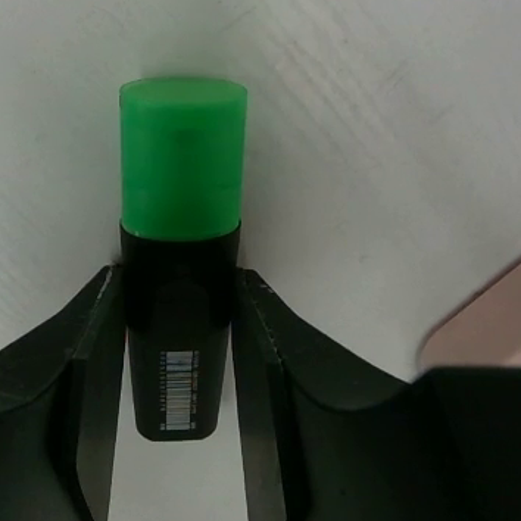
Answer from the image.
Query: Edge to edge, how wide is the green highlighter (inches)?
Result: 1.0 inches.
